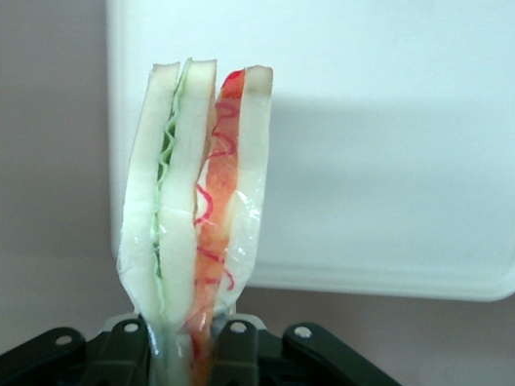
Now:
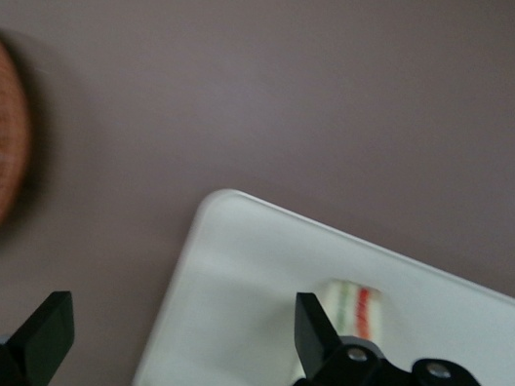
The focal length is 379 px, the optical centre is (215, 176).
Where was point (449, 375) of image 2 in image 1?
on the gripper
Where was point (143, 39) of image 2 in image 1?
out of view
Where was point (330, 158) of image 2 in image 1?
out of view
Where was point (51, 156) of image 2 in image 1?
out of view
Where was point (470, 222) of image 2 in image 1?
out of view
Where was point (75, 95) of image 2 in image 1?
out of view
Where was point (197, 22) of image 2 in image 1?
out of view
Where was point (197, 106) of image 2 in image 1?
out of view
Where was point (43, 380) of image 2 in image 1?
on the gripper
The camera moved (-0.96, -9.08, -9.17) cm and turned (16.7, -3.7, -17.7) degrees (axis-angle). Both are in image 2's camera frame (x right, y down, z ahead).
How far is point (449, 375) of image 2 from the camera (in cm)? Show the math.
In image 1: it moves with the camera, so can't triangulate
Depth by eye ≈ 9.2 cm
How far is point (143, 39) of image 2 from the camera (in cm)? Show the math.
In image 1: out of view, so can't triangulate
Depth by eye ≈ 39.9 cm
